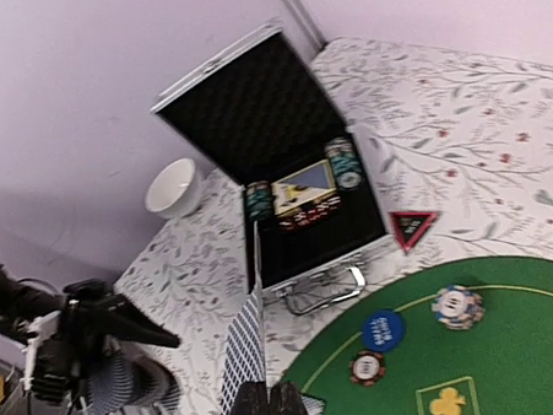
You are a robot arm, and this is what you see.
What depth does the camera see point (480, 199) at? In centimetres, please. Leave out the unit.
46.0
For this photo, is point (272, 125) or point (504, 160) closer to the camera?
point (504, 160)
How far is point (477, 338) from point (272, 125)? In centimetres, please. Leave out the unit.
39.5
